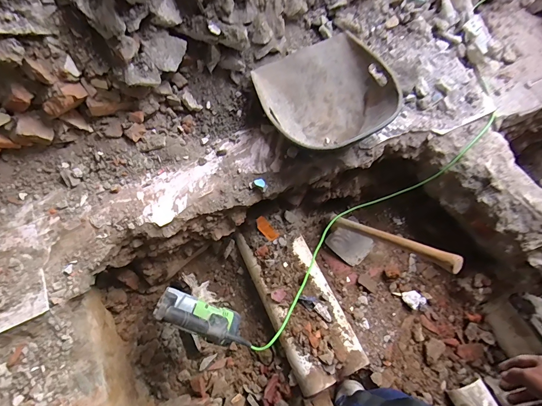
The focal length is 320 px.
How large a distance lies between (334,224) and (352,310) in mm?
319

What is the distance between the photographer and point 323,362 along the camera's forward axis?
1.017m

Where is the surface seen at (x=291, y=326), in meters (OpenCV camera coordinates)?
(0.064, 0.407, 1.066)

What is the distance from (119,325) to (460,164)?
1.321 metres

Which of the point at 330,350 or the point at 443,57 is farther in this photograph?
the point at 443,57

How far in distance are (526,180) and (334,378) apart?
85.8 centimetres

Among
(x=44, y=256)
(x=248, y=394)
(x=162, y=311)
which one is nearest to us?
(x=162, y=311)

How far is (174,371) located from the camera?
116.7 centimetres

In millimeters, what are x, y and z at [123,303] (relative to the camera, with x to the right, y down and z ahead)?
(-541, 366, 1163)

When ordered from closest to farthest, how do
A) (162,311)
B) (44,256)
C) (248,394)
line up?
(162,311) < (44,256) < (248,394)

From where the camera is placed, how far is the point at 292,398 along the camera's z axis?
3.610 feet

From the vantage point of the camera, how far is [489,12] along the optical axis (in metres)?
1.341

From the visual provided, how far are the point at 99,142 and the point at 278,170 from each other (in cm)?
58.4

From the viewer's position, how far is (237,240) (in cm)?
124.3

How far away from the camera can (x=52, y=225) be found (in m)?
0.978

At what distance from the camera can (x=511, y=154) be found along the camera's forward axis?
40.78 inches

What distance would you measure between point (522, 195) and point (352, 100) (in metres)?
0.590

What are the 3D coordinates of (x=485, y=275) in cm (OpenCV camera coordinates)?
(73.8, 24.9, 114.2)

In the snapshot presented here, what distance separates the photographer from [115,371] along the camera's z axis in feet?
3.335

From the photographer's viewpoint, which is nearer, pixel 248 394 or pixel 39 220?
pixel 39 220

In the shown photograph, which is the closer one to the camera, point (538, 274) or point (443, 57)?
point (538, 274)

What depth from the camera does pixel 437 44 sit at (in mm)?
1172

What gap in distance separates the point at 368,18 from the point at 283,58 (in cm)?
33.0
